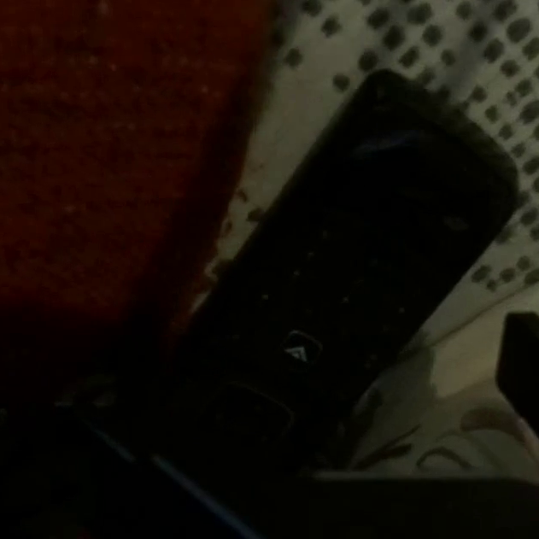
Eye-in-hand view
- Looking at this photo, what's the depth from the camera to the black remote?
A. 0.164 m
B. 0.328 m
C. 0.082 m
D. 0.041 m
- A. 0.164 m
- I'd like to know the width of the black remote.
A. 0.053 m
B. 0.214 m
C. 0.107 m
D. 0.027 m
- A. 0.053 m
